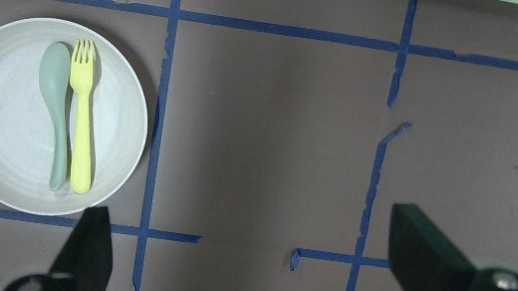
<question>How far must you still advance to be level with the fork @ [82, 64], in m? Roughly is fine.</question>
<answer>roughly 0.31 metres</answer>
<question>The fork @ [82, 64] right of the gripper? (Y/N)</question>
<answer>N</answer>
